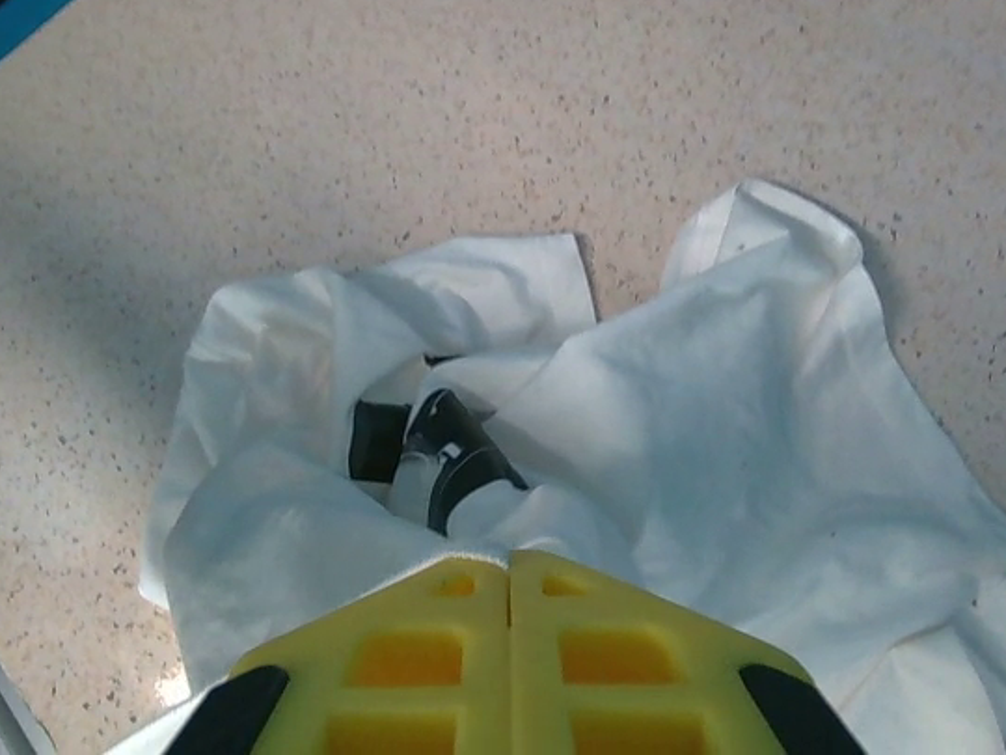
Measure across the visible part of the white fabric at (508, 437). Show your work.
True size ≈ 37.7 cm
Edge pixels: (178, 405), (976, 483)
Size in pixels = √((976 - 178)² + (483 - 405)²) = 802 px
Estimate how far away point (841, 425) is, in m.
0.322
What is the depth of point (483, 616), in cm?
7.3
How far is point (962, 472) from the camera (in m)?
0.304
